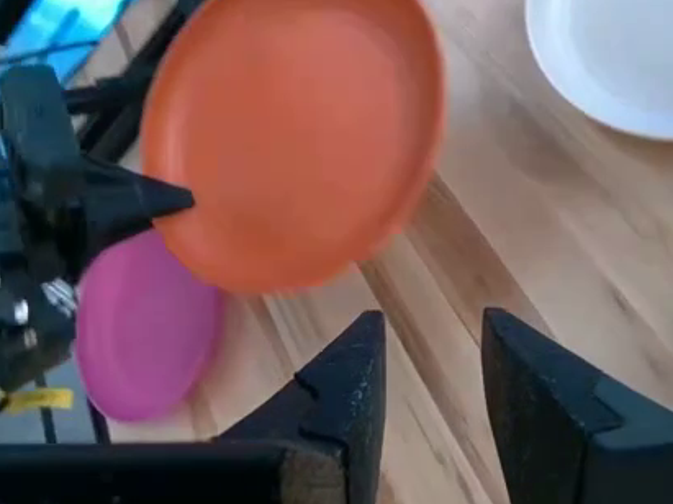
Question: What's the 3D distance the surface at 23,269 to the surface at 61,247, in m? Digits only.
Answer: 0.034

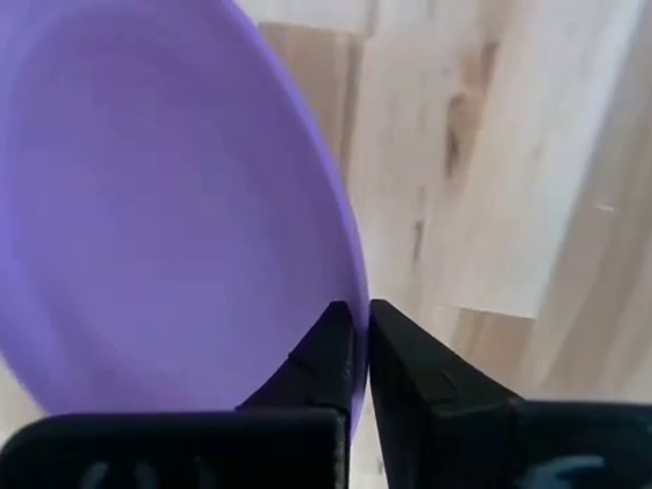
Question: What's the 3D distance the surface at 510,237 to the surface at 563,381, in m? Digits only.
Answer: 0.078

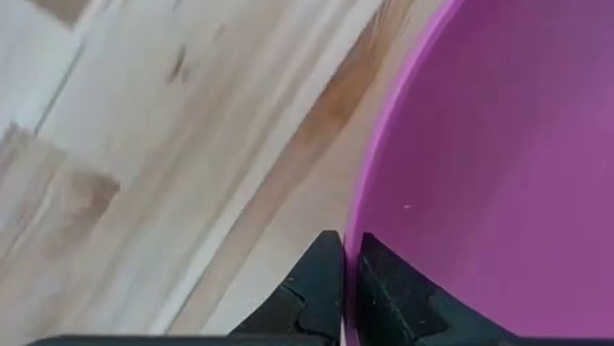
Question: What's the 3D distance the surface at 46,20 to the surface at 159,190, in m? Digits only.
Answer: 0.072

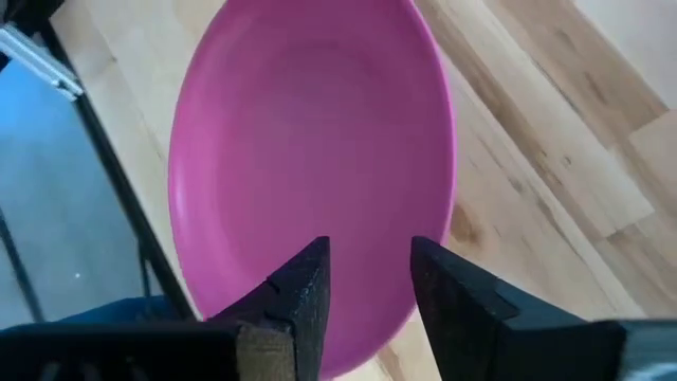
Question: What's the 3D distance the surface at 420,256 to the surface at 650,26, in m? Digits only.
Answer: 0.261

